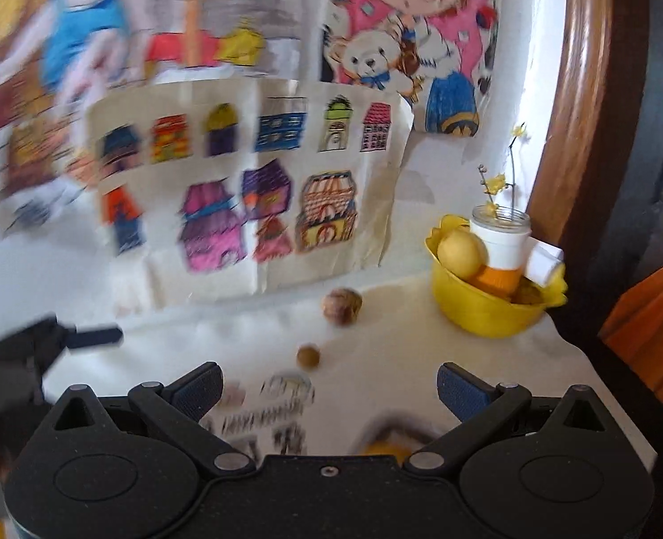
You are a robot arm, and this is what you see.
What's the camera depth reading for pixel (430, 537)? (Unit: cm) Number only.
3.6

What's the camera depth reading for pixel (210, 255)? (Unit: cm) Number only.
37.2

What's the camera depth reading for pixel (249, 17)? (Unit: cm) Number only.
24.4

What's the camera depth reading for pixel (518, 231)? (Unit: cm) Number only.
35.4

